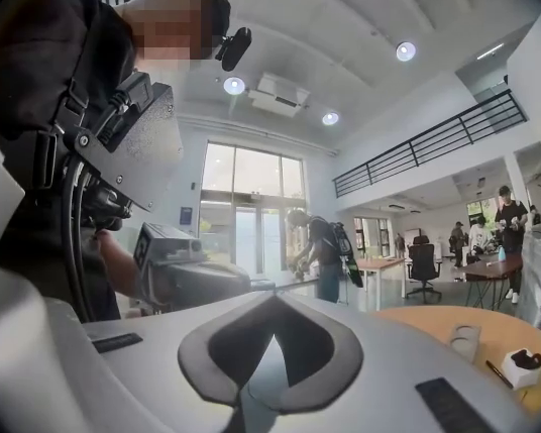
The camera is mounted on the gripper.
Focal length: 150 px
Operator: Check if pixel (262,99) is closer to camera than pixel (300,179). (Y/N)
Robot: Y
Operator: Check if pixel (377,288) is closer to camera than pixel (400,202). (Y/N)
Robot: Y
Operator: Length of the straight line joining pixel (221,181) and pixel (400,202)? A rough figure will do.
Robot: roughly 6.7 m
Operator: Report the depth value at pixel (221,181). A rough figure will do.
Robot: roughly 4.8 m
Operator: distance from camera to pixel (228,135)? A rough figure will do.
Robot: roughly 4.9 m
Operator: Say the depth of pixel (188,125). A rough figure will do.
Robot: roughly 4.3 m
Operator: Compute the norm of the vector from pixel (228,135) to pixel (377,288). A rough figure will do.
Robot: roughly 6.0 m
